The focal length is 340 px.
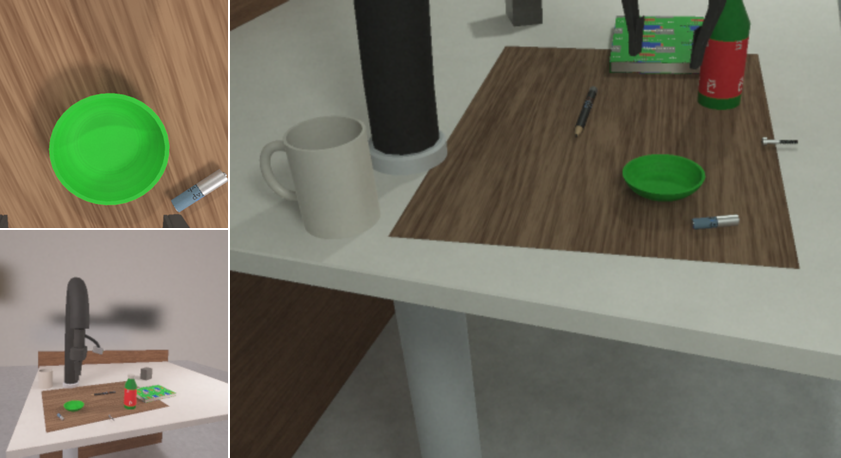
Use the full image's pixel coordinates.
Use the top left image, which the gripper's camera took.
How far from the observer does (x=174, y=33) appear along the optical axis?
0.234 metres

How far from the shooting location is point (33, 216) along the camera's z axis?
268 millimetres

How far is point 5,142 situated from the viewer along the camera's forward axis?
24.9 cm

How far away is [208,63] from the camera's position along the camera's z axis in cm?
24.1

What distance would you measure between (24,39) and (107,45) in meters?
0.058

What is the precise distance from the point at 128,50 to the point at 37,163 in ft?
0.357

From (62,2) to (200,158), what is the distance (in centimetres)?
15.1

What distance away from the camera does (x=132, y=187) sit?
249 mm

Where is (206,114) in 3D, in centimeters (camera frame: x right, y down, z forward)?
(6.7, 0.0, 25.1)

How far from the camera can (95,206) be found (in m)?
0.268

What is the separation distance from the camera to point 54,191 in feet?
0.862

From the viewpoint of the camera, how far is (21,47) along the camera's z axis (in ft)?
0.758

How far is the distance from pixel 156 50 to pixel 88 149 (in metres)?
0.087

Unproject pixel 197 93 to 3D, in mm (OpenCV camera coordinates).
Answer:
(59, -15, 247)

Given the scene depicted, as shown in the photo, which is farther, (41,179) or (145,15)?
(41,179)
